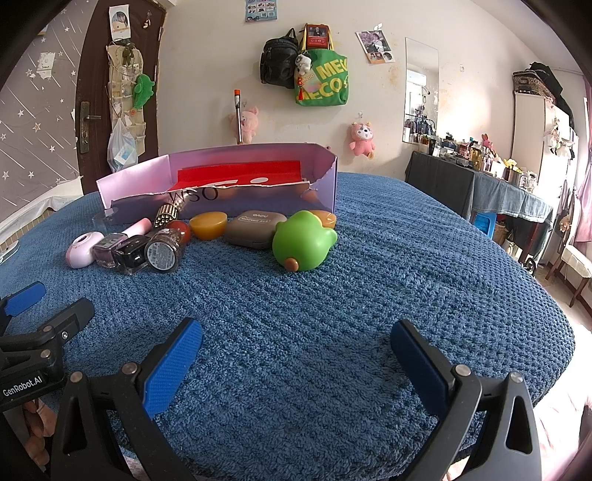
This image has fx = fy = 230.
Question: Between the green toy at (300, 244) and the red ball, which has the larger pixel column number, counting from the image's left edge: the green toy or the red ball?
Answer: the green toy

Question: Of the green toy and the red ball, how many sit further right in the photo than the red ball: one or none?
Answer: one

Question: Would rotating the camera to the left push the box at (143, 199) further from the centre of view?
Answer: no

